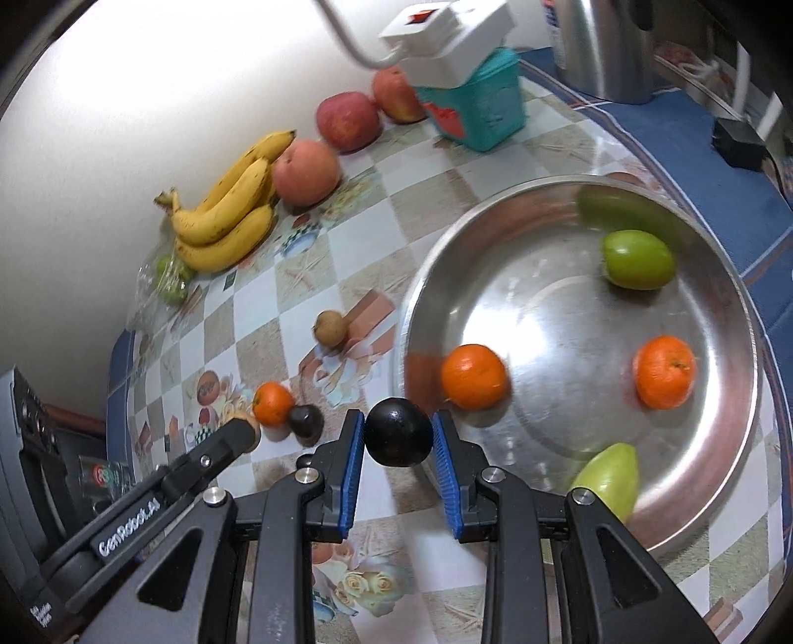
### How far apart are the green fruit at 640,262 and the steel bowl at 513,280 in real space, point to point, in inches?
3.3 in

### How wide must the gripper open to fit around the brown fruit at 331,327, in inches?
0.9 in

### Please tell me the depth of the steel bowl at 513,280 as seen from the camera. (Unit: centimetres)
18.3 cm

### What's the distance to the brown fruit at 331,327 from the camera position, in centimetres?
21.0 cm

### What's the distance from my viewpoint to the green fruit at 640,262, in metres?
0.126 m

